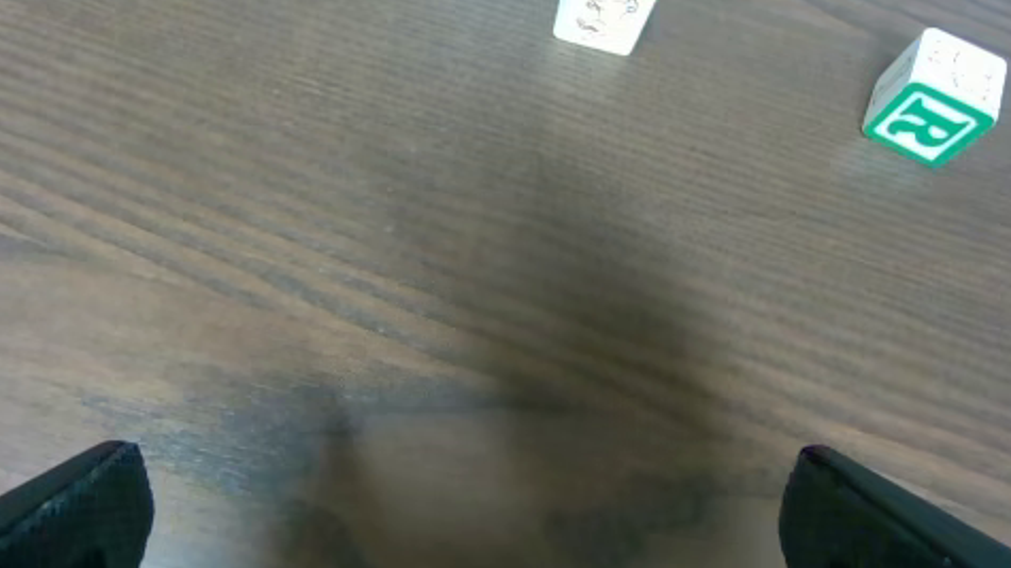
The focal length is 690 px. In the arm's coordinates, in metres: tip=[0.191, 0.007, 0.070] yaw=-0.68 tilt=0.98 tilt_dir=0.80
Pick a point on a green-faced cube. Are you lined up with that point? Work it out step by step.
Green-faced cube: pixel (939, 88)
Going straight down, the gripper lands at: (407, 546)
Error right in the image: about 0.167 m
Error up in the image: about 0.138 m
Image right, in the arm's axes = (cos(yaw), sin(yaw)) = (cos(-0.68), sin(-0.68)) = (0.778, -0.629)
Image up, in the arm's axes = (-sin(yaw), cos(yaw)) = (0.629, 0.778)
Move = error right * image right + error up * image up = 0.167 * (0.778, -0.629) + 0.138 * (0.629, 0.778) = (0.217, 0.002) m
Target = tip + move = (0.191, 0.007) + (0.217, 0.002) = (0.408, 0.009) m
Length of the move = sqrt(0.217^2 + 0.002^2) = 0.217 m
Lined up (within 0.02 m)? 0.217 >= 0.02, so no
